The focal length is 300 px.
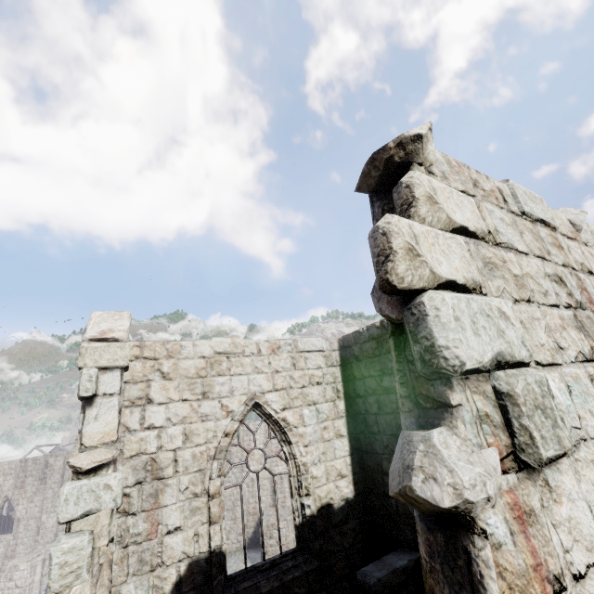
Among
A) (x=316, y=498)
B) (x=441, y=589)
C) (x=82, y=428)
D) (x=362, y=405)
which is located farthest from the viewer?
(x=362, y=405)

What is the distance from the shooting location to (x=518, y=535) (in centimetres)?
112

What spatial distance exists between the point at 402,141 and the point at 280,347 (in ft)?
19.5

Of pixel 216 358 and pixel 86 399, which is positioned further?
pixel 216 358

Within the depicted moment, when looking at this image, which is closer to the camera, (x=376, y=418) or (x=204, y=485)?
(x=204, y=485)

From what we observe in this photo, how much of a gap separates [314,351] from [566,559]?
6.53m

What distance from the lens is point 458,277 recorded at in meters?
1.53

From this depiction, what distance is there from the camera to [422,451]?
45.8 inches

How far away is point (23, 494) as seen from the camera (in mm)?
26031

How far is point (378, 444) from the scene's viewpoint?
6750mm

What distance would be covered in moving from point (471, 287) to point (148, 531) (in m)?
6.01

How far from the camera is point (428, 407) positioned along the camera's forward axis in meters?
1.42

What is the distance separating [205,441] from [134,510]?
56.1 inches

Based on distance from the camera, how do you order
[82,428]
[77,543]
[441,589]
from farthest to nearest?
[82,428]
[77,543]
[441,589]

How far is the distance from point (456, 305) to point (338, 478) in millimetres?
6753

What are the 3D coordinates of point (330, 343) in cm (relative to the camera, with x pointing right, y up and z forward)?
(92, -127, 807)

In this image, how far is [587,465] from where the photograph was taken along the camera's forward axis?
1558 millimetres

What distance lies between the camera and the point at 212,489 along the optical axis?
5395mm

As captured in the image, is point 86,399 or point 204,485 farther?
point 204,485

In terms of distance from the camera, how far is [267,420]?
6.59m

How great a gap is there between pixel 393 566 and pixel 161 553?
4.02 m

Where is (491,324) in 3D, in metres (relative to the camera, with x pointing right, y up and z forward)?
(0.96, -0.14, 1.47)

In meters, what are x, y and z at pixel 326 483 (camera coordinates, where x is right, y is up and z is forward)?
(0.65, -4.11, 6.56)
